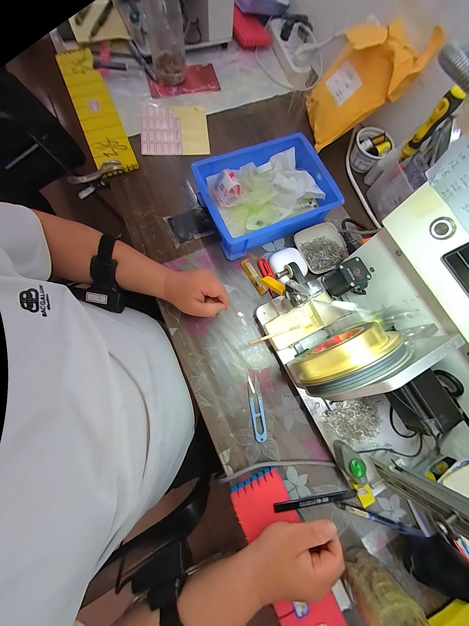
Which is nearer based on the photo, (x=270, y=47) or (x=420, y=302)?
(x=420, y=302)

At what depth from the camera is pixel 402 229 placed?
242 mm

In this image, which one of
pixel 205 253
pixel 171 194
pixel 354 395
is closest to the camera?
pixel 354 395

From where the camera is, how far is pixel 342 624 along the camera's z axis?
0.992 ft

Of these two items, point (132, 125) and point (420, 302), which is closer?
point (420, 302)

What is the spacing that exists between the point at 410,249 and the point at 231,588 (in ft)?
1.460

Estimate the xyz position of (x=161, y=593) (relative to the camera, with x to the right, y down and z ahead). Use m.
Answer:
(-0.088, 0.336, 0.264)

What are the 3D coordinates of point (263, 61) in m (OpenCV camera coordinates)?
(0.078, -0.676, 0.593)

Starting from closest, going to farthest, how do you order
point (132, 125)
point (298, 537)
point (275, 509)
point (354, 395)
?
point (354, 395), point (298, 537), point (275, 509), point (132, 125)

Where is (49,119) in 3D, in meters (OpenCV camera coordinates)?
(-0.727, -0.761, 0.867)

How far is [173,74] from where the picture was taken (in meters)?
0.547

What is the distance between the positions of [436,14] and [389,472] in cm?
72.0

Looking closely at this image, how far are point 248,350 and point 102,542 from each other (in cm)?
29.3

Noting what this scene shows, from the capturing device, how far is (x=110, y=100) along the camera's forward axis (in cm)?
53.6

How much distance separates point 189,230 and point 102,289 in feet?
0.667

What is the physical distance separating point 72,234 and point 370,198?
1.975ft

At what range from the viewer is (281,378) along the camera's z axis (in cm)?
40.1

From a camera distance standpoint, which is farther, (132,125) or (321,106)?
(132,125)

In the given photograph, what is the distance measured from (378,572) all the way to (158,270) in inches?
21.14

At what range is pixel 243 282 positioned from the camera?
1.445 feet

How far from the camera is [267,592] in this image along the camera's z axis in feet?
0.854

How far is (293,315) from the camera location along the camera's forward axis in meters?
0.404

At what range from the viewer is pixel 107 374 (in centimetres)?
26.5
